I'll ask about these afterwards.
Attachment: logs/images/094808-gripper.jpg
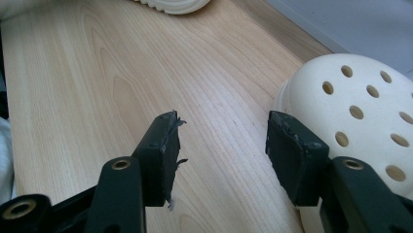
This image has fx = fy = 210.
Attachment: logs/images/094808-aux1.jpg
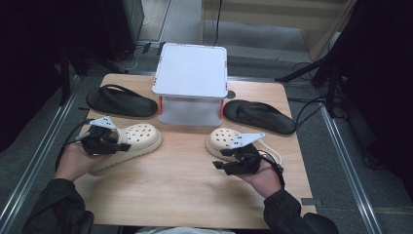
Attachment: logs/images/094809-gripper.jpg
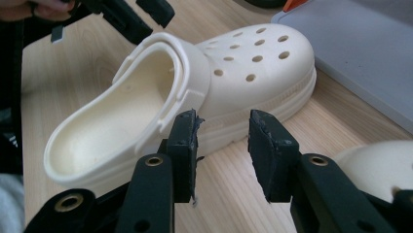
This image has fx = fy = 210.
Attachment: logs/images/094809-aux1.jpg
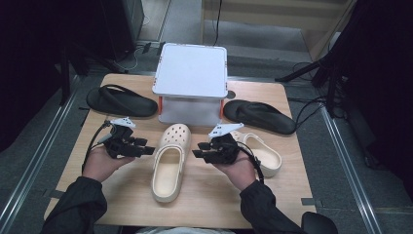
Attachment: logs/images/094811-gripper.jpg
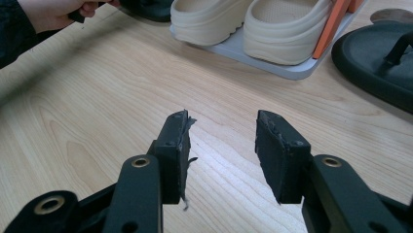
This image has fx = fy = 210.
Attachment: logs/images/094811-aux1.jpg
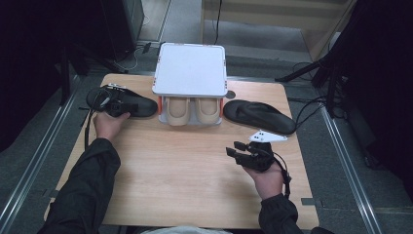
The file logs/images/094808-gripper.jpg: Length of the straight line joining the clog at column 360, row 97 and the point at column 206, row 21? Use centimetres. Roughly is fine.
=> The actual distance between the clog at column 360, row 97 and the point at column 206, row 21 is close to 21 centimeters.
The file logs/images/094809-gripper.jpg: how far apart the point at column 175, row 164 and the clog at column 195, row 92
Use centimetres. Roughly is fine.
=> The estimated distance from the clog at column 195, row 92 to the point at column 175, row 164 is 7 centimeters.
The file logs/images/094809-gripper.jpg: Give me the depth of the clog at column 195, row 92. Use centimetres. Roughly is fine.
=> Along the camera's viewing axis, the clog at column 195, row 92 is 14 centimeters out.
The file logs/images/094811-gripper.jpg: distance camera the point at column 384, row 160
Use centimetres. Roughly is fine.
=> The range from the camera to the point at column 384, row 160 is 18 centimeters.
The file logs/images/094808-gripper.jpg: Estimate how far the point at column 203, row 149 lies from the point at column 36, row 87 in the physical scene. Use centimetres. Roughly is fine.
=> Taking depth into account, the point at column 36, row 87 and the point at column 203, row 149 are 23 centimeters apart.
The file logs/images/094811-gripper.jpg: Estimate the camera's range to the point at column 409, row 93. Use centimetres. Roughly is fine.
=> Relative to the camera, the point at column 409, row 93 sits at a depth of 19 centimeters.
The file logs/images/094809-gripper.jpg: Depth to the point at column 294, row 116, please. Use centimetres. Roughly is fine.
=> The point at column 294, row 116 has a depth from the camera of 21 centimeters.
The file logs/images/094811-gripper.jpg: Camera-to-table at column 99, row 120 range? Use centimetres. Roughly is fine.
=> The camera sees the table at column 99, row 120 at a depth of 27 centimeters.
